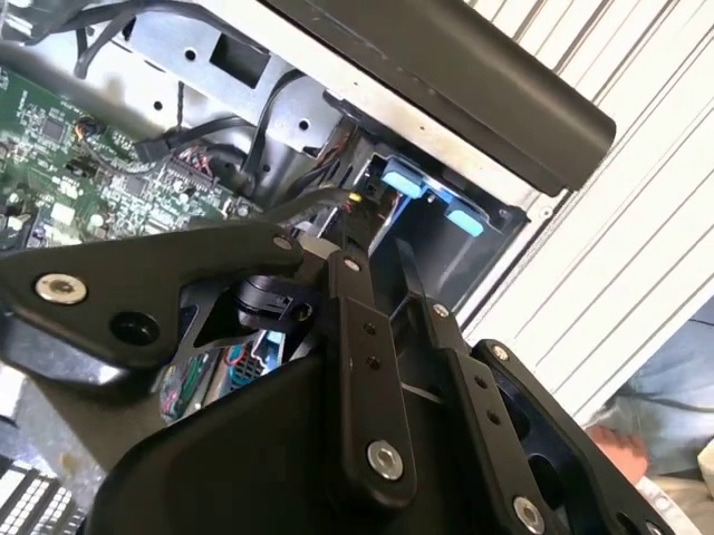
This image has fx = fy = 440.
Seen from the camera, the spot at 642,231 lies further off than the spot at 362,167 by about 19.0 centimetres.
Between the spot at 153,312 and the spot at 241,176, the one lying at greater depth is the spot at 241,176.
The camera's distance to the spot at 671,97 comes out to 32.6 centimetres.
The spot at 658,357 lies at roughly 70.0 centimetres from the camera.
